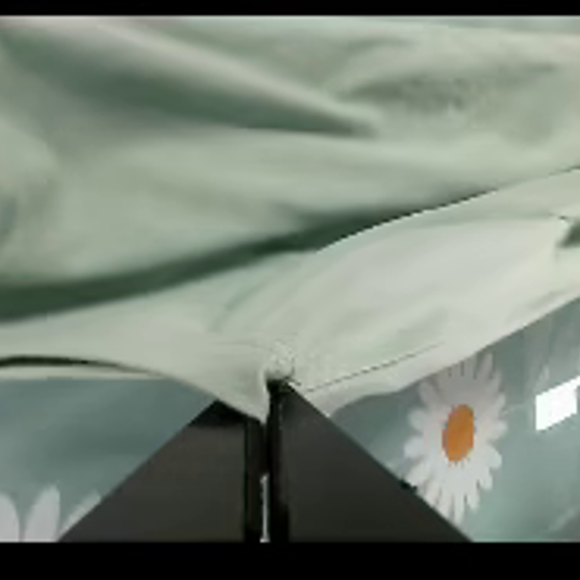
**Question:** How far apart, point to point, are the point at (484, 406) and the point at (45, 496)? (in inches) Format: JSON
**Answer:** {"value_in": 12.8}

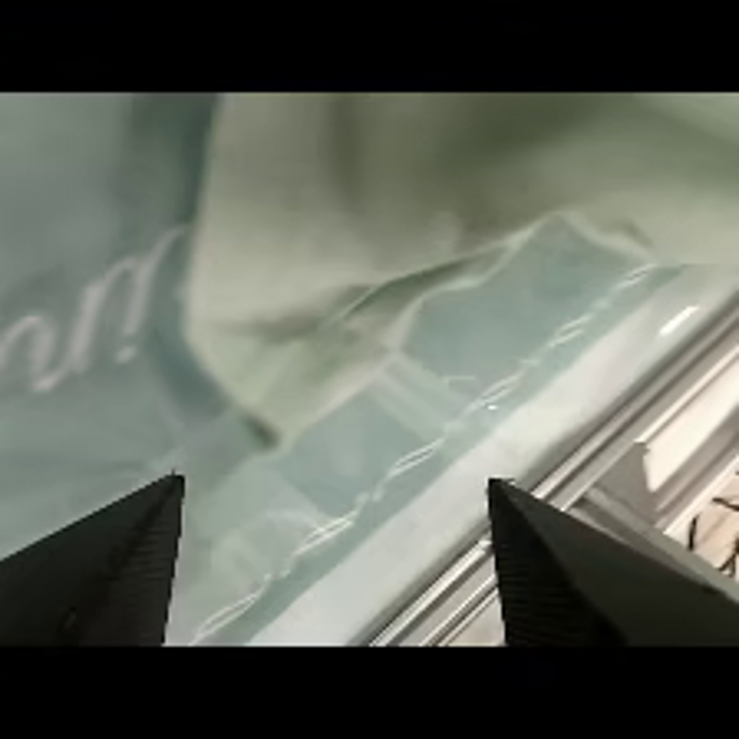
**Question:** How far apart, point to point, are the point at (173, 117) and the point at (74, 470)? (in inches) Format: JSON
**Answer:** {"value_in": 2.8}

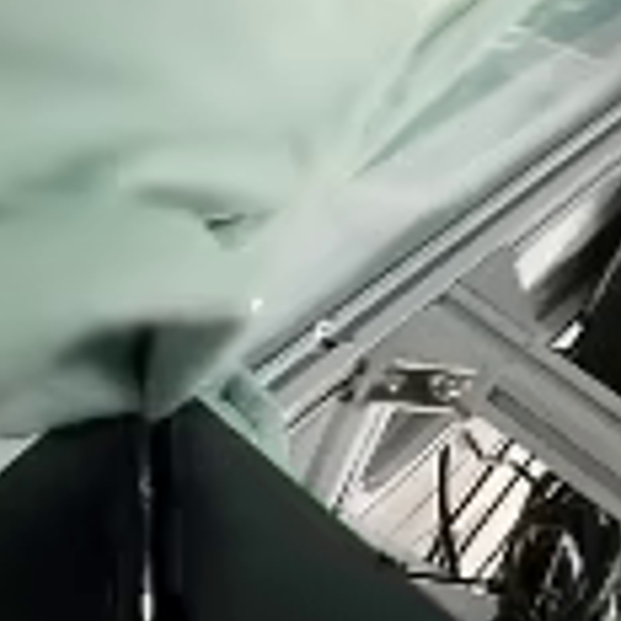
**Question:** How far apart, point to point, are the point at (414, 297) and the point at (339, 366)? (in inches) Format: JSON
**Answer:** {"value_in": 1.4}

